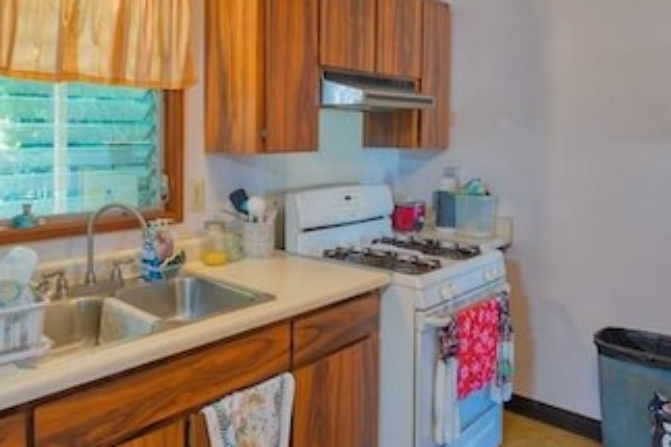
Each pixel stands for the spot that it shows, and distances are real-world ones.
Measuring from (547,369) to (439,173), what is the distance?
1.12 m

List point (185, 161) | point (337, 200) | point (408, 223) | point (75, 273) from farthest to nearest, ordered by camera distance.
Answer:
point (408, 223)
point (337, 200)
point (185, 161)
point (75, 273)

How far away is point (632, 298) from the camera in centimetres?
294

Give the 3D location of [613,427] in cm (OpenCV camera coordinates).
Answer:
(113, 83, 281)

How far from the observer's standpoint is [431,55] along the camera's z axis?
3036 millimetres

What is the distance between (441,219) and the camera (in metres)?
3.25

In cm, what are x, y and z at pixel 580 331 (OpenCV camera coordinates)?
(113, 49, 308)

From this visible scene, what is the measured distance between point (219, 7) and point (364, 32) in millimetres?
753

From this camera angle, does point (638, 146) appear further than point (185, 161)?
Yes

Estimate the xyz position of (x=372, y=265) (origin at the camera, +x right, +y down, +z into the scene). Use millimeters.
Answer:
(128, 157, 2373)

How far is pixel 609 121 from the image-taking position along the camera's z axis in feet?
9.38

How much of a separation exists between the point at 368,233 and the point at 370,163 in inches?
22.2

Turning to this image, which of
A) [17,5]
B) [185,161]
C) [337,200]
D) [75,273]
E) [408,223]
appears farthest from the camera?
[408,223]

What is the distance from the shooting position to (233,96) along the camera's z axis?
2.12 meters

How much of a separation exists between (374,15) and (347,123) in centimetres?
66

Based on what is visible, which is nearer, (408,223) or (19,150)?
(19,150)

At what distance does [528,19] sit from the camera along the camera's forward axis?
2.96m

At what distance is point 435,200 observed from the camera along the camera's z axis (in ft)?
10.8

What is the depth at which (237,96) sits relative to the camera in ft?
6.91

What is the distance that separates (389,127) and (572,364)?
1.47 meters

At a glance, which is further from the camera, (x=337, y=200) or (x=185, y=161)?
(x=337, y=200)

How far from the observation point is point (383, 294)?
2.25m

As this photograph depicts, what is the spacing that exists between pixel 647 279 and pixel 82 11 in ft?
8.94
